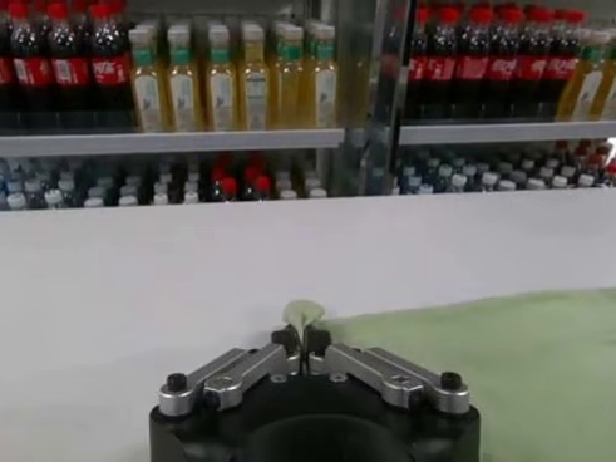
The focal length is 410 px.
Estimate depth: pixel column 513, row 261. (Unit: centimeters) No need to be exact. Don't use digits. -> Thirty-two centimetres
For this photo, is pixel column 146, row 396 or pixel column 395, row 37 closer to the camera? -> Pixel column 146, row 396
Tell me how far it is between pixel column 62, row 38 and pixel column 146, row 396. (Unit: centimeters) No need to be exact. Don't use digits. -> Eighty centimetres
